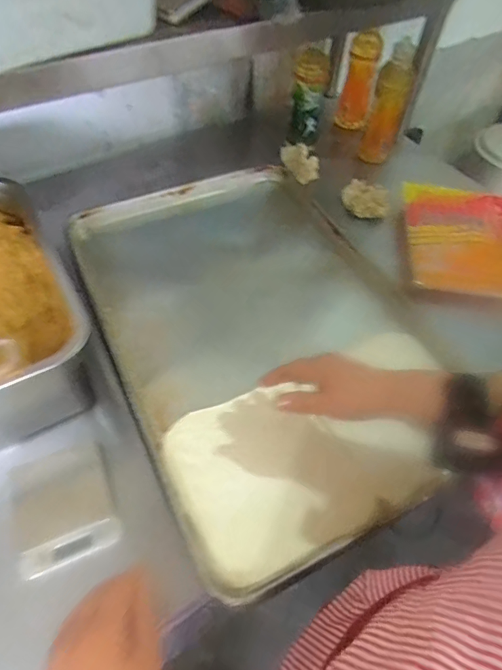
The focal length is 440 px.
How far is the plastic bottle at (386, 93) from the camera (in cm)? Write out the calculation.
Edges: (408, 37), (372, 164)
Physical span ≈ 27.1 cm
Span in pixels = √((408 − 372)² + (164 − 37)²) = 132 px
Depth = focal length × physical span ÷ span in pixels = 440 × 27.1 ÷ 132 = 90.3 cm
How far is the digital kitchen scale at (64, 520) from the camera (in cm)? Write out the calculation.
Edges: (45, 456), (74, 561)
Physical span ≈ 12.5 cm
Span in pixels = √((74 − 45)² + (561 − 456)²) = 109 px
Depth = focal length × physical span ÷ span in pixels = 440 × 12.5 ÷ 109 = 50.5 cm
